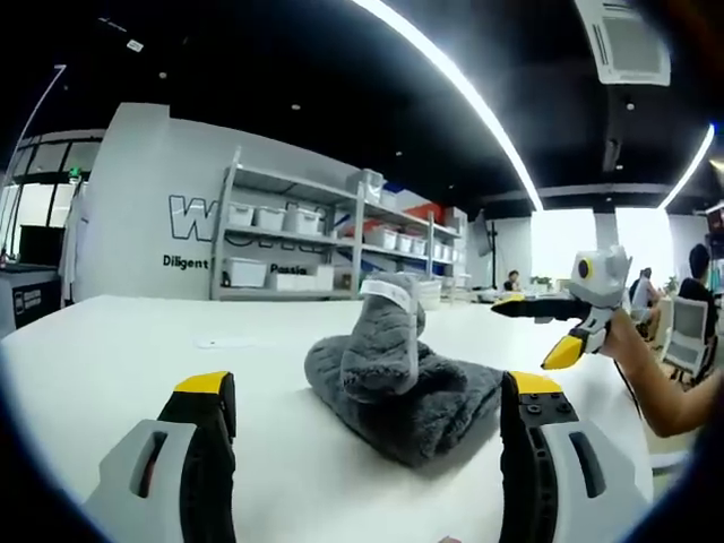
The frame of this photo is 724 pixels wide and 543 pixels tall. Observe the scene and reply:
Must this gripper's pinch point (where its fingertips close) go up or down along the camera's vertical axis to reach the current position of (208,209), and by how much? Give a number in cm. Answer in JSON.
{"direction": "up", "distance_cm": 70.6}

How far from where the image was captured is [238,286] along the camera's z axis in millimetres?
2068

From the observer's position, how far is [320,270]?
2.696 m

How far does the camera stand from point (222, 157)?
2.203m

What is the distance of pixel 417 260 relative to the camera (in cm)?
433.6

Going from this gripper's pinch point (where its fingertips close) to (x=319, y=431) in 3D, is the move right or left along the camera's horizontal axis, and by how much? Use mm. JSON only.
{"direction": "left", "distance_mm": 38}

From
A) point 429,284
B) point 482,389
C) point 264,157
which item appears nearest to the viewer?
point 482,389

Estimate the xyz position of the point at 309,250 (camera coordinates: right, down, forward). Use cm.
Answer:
(-73.4, -25.2, 305.2)

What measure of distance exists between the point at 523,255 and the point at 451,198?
2710mm

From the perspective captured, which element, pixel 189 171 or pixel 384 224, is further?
pixel 384 224

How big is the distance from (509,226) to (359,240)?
538.1 centimetres

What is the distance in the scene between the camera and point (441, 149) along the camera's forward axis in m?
3.234

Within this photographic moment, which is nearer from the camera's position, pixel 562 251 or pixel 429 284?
pixel 429 284

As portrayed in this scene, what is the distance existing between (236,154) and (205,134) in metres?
0.932

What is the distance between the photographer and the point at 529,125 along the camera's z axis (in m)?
2.317

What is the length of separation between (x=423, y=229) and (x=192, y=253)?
3.664m

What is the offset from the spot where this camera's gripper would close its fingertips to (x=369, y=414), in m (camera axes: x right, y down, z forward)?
(0.005, 0.064, 0.042)

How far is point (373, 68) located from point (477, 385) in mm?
2545

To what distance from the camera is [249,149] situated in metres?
2.435

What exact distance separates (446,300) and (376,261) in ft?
7.980

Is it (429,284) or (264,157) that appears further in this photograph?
(264,157)

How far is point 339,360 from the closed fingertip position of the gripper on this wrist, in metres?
0.117

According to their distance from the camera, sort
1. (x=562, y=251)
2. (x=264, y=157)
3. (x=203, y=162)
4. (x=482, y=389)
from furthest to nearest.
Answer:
(x=562, y=251) → (x=264, y=157) → (x=203, y=162) → (x=482, y=389)

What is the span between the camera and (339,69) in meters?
1.711

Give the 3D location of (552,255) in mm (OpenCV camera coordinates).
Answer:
(4922, -394, 4928)

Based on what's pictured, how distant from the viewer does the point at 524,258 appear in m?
5.547

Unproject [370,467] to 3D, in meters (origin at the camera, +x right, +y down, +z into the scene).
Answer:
(0.003, 0.143, 0.131)
